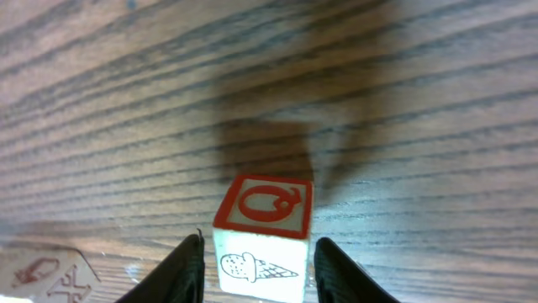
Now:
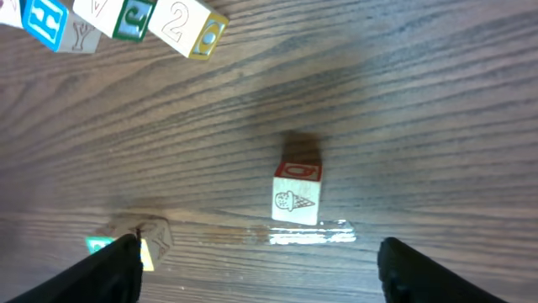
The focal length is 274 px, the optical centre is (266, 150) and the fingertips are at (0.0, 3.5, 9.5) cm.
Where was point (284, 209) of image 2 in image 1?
[240, 278]
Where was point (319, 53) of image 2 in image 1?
out of view
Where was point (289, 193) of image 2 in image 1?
[247, 255]
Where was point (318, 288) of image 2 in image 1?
out of view
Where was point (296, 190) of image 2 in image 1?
[261, 250]
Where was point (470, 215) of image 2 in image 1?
out of view
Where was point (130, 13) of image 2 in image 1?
out of view
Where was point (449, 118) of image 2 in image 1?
out of view
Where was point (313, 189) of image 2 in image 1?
[295, 251]
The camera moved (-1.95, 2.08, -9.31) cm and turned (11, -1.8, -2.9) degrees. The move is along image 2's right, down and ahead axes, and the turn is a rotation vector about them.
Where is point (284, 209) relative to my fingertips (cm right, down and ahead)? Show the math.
Same point in image 1: (240, 278)
Lens distortion: small
With the camera's turn undone = (240, 278) rotated by (-11, 1.8, 2.9) degrees = (237, 347)
Shift in y = 347 − 209 = 138 px
Pixels from centre = 347 − 150 = 197 px
Depth = (focal length × move down − pixels from centre × move ahead) / shift = (274 × 2.08 − 197 × (-9.31)) / 138 = (569.92 − (-1834.07)) / 138 = 2403.99 / 138 = 17.4 cm
Right of the camera = (x − centre x) × depth / focal length = (284 − 266) × 17.4 / 274 = 1.1 cm
Down from the camera = (y − centre y) × depth / focal length = (209 − 150) × 17.4 / 274 = 3.7 cm
From the fingertips = (right, down, depth) − fingertips = (1.1, 3.7, 17.4) − (0.0, 3.5, 9.5) = (1.1, 0.2, 7.9) cm
Is that point where the fingertips would close? no
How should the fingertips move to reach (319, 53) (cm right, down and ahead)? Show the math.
Same point in image 1: out of view, so can't triangulate
Depth by eye ≈ 16.9 cm
Right of the camera = (x − centre x) × depth / focal length = (319 − 266) × 16.9 / 274 = 3.3 cm
Down from the camera = (y − centre y) × depth / focal length = (53 − 150) × 16.9 / 274 = -6.0 cm
From the fingertips = (right, down, depth) − fingertips = (3.3, -6.0, 16.9) − (0.0, 3.5, 9.5) = (3.3, -9.5, 7.4) cm
Is that point where the fingertips would close? no
